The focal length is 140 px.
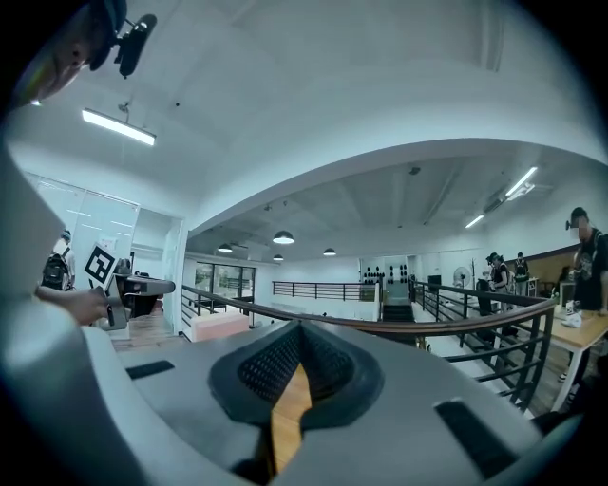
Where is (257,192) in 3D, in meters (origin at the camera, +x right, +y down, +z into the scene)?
(-0.477, -0.601, 1.425)

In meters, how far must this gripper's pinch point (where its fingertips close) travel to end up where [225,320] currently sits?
0.648

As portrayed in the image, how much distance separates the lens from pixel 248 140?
1.920 metres

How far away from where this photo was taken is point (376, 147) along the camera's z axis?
2.712 ft

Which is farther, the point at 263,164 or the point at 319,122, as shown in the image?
the point at 263,164

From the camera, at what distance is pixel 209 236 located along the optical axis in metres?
5.280

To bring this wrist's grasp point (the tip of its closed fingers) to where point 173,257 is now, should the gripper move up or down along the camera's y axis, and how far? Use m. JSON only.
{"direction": "down", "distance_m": 0.130}

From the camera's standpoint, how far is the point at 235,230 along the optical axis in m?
6.052

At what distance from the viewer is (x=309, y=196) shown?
3.890m

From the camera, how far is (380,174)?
282.5 cm

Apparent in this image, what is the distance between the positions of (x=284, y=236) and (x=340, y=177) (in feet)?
7.452

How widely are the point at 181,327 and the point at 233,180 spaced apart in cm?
290.9

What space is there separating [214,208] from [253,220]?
130.27 inches

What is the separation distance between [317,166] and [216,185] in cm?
207.7

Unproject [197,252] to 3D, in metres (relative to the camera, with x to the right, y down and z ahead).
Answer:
(-4.102, 0.162, 4.836)

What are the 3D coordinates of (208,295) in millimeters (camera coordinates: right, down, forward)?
(-1366, 680, 1807)

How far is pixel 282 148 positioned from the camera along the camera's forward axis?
1375mm

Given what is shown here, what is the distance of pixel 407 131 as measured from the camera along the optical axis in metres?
0.717

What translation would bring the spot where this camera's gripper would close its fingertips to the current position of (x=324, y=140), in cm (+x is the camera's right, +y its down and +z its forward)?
(19.7, -100.8, 98.0)

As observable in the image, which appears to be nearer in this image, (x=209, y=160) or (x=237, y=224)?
(x=209, y=160)

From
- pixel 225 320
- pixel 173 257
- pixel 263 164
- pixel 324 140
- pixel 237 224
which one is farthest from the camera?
pixel 237 224

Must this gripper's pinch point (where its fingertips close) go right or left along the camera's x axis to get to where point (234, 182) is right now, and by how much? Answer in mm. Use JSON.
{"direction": "left", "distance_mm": 963}

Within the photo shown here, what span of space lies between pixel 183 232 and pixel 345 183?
12.392 feet

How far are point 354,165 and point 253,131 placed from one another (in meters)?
1.988

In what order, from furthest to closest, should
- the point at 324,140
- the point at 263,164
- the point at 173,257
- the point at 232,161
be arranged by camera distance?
1. the point at 173,257
2. the point at 232,161
3. the point at 263,164
4. the point at 324,140

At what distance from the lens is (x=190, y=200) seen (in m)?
2.507
